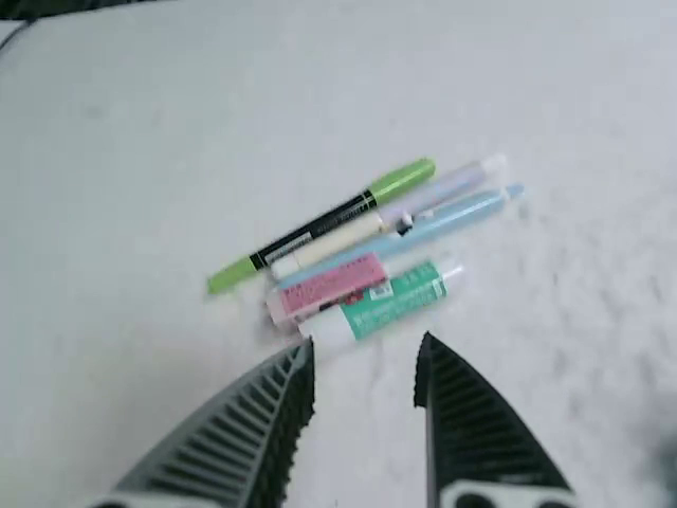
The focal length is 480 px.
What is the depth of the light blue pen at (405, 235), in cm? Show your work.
Actual size ≈ 14.6 cm
Edges: (280, 286), (523, 188)
Apparent size = √((523 - 280)² + (286 - 188)²) = 262 px
Distance = focal length × actual size / apparent size = 480 × 14.6 / 262 = 26.7 cm
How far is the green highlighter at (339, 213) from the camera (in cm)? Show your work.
Actual size ≈ 14.2 cm
Edges: (207, 285), (433, 163)
Apparent size = √((433 - 207)² + (285 - 163)²) = 257 px
Distance = focal length × actual size / apparent size = 480 × 14.2 / 257 = 26.5 cm
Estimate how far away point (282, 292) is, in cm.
23.7
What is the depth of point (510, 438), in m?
0.091
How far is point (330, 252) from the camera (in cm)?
25.6
